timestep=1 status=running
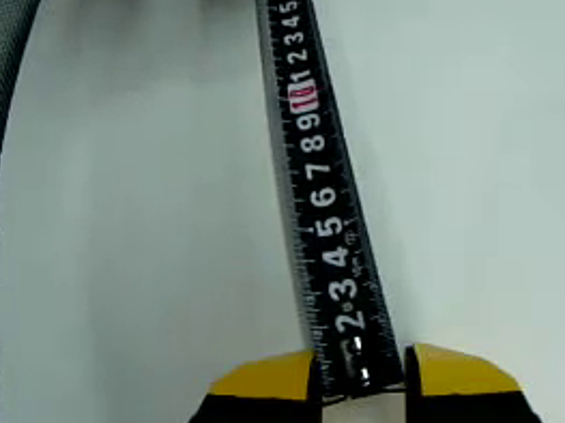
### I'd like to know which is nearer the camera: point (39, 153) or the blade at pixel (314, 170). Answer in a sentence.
The blade at pixel (314, 170) is the nearer one.

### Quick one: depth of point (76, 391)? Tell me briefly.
Somewhere near 163 mm.

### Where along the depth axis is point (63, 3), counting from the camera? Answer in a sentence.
The depth is 256 mm.

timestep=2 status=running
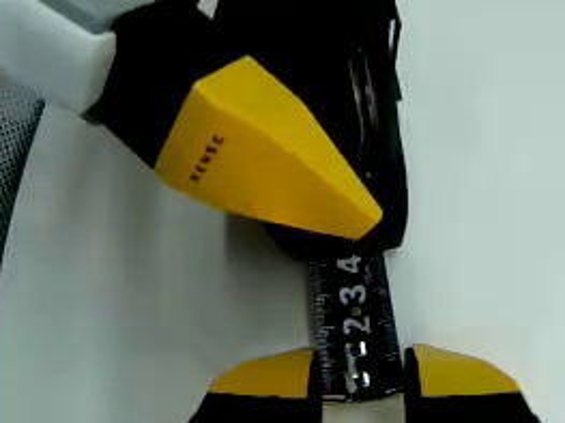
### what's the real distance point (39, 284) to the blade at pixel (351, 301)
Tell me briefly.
Looks like 144 mm.

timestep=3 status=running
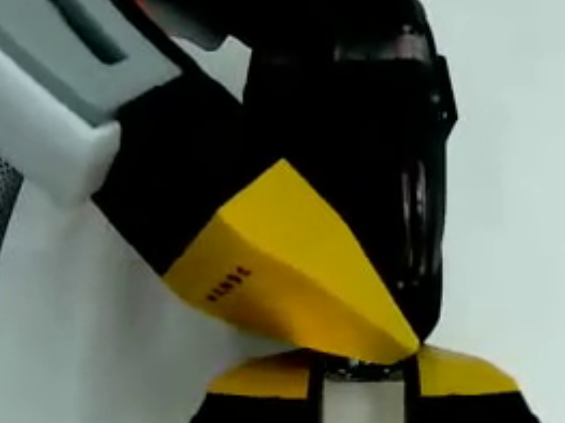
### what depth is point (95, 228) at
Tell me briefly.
Approximately 189 mm.

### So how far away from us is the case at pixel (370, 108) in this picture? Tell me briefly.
87 mm.

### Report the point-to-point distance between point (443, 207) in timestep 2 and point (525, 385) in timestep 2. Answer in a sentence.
I get 68 mm.

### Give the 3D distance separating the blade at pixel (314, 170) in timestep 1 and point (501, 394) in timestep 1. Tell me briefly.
roughly 83 mm

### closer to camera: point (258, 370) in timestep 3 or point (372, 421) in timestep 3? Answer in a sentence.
The nearer one is point (258, 370) in timestep 3.

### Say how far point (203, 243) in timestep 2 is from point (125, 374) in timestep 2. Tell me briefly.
About 60 mm, straight-line.

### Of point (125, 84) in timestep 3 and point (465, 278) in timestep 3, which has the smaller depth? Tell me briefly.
Going with point (125, 84) in timestep 3.

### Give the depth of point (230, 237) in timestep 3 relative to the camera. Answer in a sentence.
I'd say 67 mm.

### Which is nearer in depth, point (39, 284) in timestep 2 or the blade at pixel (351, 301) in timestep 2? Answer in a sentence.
I'd say the blade at pixel (351, 301) in timestep 2.

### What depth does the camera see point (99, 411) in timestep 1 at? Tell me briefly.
158 mm from the camera.

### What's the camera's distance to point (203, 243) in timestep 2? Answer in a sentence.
Point (203, 243) in timestep 2 sits about 174 mm away.

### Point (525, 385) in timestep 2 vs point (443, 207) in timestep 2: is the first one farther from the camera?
no

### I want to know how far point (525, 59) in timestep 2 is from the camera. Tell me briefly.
Estimated at 168 mm.

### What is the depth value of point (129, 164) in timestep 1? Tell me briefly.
191 mm, roughly.

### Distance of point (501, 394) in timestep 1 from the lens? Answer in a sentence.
I'd say 80 mm.

